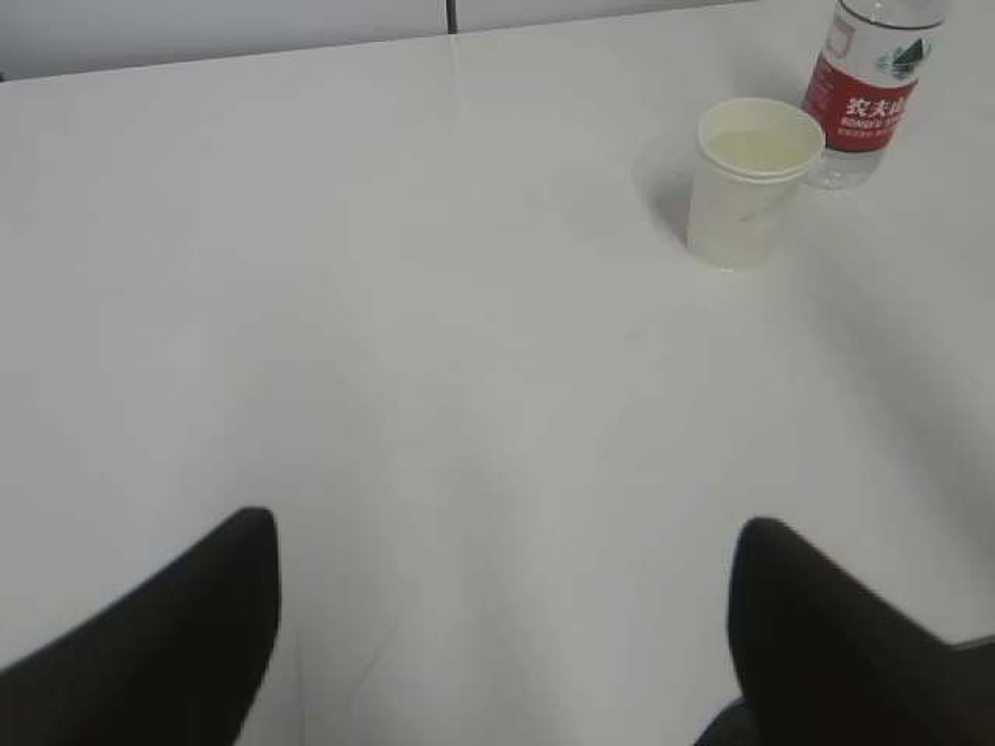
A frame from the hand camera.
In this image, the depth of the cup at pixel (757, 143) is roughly 43.9 cm.
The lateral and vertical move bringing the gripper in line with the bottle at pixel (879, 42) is 21.1 cm to the right and 7.7 cm up.
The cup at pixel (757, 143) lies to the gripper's right.
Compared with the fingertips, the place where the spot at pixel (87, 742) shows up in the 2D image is lower.
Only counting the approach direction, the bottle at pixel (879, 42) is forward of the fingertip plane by 36.9 cm.
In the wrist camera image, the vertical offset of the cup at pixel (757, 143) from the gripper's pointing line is 2.4 cm up.
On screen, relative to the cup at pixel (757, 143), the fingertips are lower.
